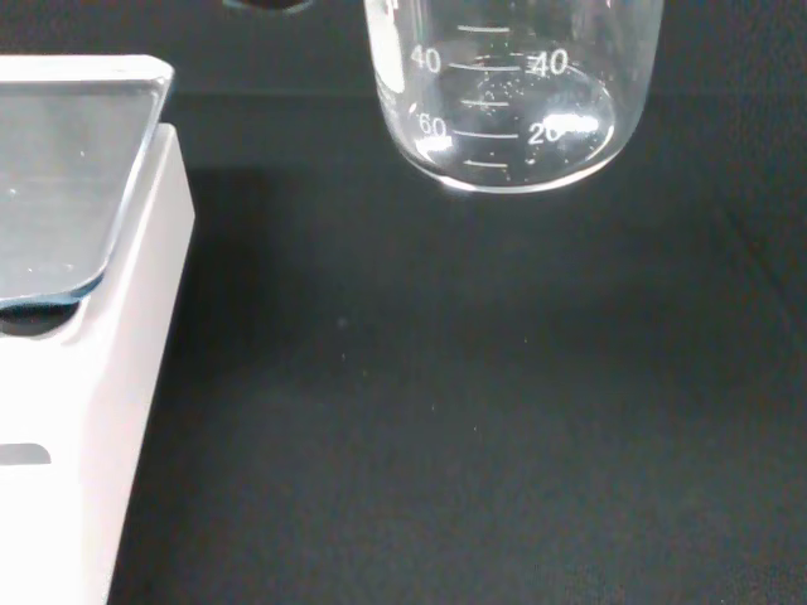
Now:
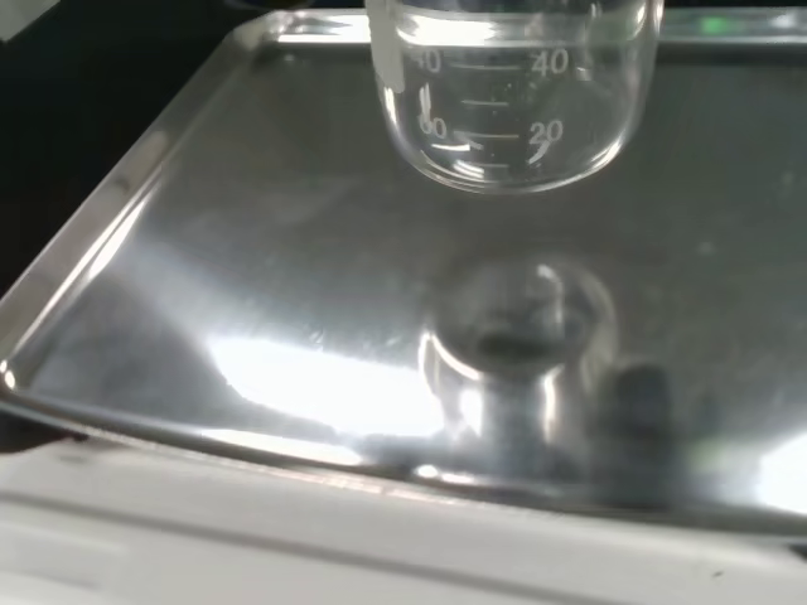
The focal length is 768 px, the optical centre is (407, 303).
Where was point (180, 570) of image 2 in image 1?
out of view
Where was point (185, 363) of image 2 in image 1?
out of view
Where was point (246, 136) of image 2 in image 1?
out of view
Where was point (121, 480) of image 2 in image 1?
out of view
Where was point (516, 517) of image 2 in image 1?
out of view
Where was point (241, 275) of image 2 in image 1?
out of view
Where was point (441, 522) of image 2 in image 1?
out of view
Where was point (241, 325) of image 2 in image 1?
out of view
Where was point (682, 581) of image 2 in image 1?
out of view
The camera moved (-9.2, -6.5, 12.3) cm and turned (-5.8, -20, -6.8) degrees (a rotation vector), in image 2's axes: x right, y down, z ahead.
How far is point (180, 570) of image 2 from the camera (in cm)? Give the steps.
Same point in image 1: out of view, so can't triangulate
Depth by eye ≈ 13.7 cm
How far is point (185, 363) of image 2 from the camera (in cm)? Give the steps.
Same point in image 1: out of view, so can't triangulate
Depth by eye ≈ 16.0 cm
